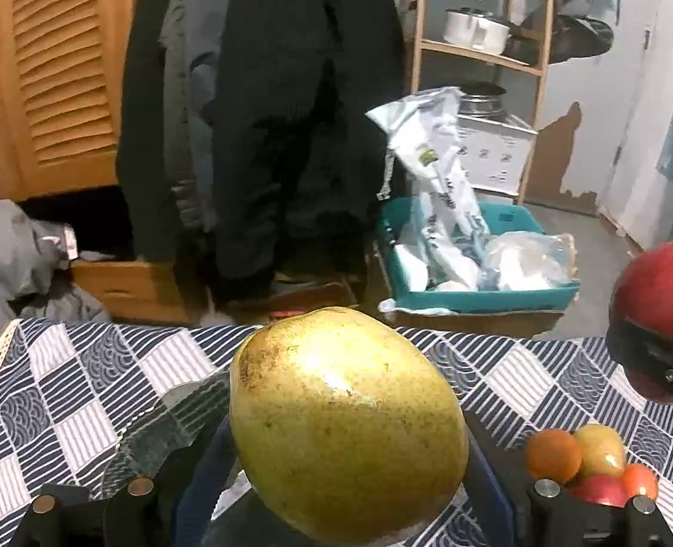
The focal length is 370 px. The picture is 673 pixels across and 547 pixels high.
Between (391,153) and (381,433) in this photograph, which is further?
(391,153)

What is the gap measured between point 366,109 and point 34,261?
723 mm

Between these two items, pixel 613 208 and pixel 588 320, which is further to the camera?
pixel 613 208

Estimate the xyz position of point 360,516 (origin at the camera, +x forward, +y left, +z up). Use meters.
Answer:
(0.070, -0.005, -0.055)

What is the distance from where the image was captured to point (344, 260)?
83.0 cm

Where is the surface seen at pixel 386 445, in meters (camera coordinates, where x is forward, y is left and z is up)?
(0.071, -0.011, -0.036)

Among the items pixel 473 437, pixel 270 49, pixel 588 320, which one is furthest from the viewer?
pixel 588 320

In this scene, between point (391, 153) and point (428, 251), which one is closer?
point (391, 153)

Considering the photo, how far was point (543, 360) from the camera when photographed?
401 millimetres

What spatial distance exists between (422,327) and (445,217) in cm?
18.4

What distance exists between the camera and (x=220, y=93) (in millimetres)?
453

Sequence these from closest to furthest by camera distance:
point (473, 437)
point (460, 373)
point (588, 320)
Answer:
point (473, 437), point (460, 373), point (588, 320)

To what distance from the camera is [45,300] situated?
0.658 m

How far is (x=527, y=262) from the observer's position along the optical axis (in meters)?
0.595

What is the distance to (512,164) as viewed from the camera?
2.390 ft

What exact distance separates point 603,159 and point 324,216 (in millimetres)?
1673

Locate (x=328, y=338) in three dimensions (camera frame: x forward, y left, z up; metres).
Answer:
(0.080, 0.002, -0.014)

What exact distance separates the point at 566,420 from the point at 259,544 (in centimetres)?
37.4

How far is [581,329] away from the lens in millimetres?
1000

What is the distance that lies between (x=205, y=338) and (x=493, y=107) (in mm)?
805

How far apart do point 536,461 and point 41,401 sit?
0.581 m

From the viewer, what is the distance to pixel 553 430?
0.298 meters

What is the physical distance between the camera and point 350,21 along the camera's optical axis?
1.558 feet
